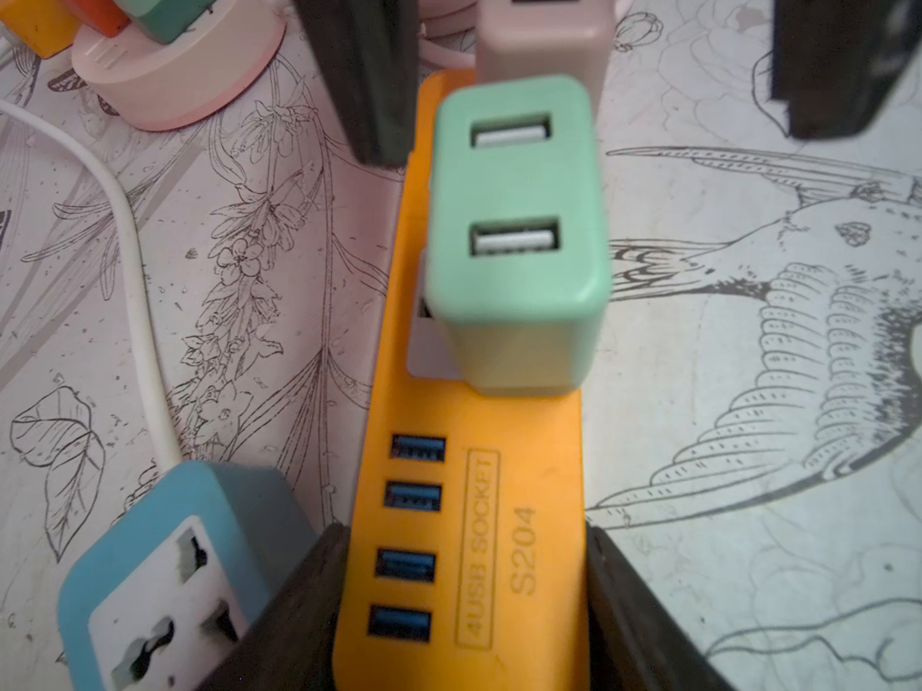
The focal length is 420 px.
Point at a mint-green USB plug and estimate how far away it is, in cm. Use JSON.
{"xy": [514, 208], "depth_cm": 6.4}
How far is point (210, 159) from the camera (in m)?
0.20
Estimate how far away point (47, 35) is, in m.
0.26
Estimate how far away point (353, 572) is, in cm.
8.1
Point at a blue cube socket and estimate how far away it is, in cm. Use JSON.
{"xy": [173, 574], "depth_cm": 8.9}
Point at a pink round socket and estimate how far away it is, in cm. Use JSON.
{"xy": [174, 66], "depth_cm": 18.5}
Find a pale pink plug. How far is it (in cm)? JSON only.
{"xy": [538, 20], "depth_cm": 8.1}
